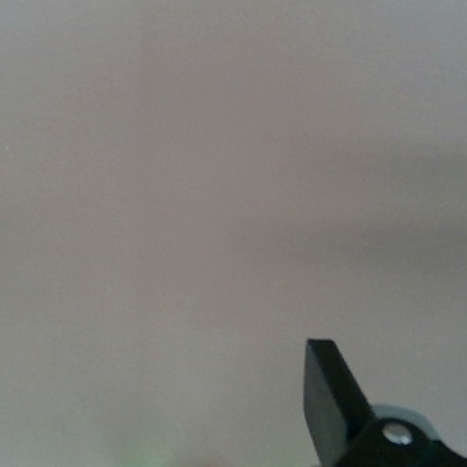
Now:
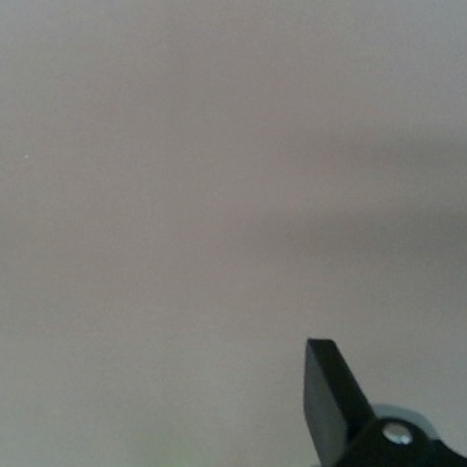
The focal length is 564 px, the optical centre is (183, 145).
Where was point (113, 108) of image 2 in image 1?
[90, 103]
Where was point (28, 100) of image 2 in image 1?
[9, 95]
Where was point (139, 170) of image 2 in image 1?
[113, 163]
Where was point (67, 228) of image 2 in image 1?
[45, 216]
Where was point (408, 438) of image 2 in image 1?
on the gripper
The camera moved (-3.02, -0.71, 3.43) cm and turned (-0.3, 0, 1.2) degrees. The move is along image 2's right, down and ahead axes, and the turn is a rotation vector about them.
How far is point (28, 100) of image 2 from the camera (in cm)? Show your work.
Same point in image 1: (9, 95)
Lens distortion: small
With the camera's turn undone = (9, 95) rotated by (0.3, 0, -1.2) degrees = (8, 96)
Parallax in x = 8 - 28 = -20 px
Pixels from centre = 8 - 183 = -175 px
Depth = (focal length * move right - pixels from centre * move ahead) / parallax = (564 * (-3.02) - (-175) * 3.43) / (-20) = (-1703.28 - (-600.25)) / (-20) = -1103.03 / (-20) = 55.2 cm
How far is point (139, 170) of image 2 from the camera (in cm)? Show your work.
Same point in image 1: (113, 163)
Lens distortion: small
With the camera's turn undone = (113, 163) rotated by (0.3, 0, -1.2) degrees = (113, 162)
Parallax in x = 113 - 139 = -26 px
Pixels from centre = 113 - 183 = -70 px
Depth = (focal length * move right - pixels from centre * move ahead) / parallax = (564 * (-3.02) - (-70) * 3.43) / (-26) = (-1703.28 - (-240.1)) / (-26) = -1463.18 / (-26) = 56.3 cm
